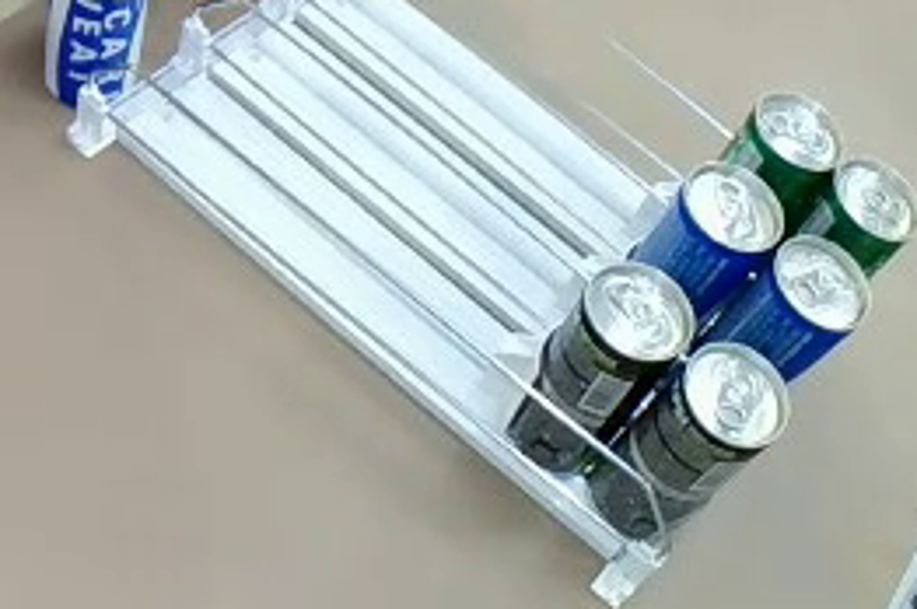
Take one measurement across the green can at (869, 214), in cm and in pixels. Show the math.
True size ≈ 4.8 cm
Endpoints: (829, 189), (909, 240)
Apparent size = √((909 − 829)² + (240 − 189)²) = 95 px
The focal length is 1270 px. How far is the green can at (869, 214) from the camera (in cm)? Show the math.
Distance = focal length × true size ÷ apparent size = 1270 × 4.8 ÷ 95 = 64.2 cm
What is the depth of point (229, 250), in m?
0.64
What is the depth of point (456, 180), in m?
0.71
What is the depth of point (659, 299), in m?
0.56
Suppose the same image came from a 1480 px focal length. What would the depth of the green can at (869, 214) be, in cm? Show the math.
Distance = focal length × true size ÷ apparent size = 1480 × 4.8 ÷ 95 = 74.8 cm
